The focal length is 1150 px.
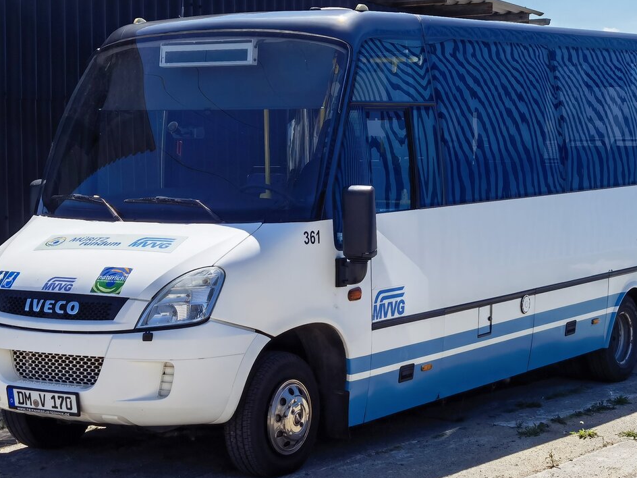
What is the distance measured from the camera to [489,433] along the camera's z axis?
8.41 meters

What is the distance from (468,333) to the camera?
8439 millimetres

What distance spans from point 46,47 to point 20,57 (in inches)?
12.9

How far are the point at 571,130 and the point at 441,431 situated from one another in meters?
2.92

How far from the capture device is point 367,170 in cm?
749

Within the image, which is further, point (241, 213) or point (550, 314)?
point (550, 314)

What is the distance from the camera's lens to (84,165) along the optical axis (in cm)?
776

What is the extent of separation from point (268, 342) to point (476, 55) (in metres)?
3.14

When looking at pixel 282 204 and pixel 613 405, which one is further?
pixel 613 405

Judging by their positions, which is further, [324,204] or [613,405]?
[613,405]

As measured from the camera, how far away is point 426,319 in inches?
315

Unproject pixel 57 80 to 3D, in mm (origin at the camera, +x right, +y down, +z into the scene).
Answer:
(-2424, -1471, 10747)

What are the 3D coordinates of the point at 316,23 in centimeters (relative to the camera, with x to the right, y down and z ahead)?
(-1, -140, 749)

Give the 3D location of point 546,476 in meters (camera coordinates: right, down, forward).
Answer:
(1.38, 1.43, 6.95)

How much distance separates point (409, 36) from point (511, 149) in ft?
4.84

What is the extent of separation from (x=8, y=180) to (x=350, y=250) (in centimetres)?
448

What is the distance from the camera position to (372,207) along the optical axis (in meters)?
6.93

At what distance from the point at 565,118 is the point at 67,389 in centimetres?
503

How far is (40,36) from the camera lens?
10.5 metres

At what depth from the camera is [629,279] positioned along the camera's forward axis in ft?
34.3

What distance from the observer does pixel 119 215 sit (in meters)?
7.28
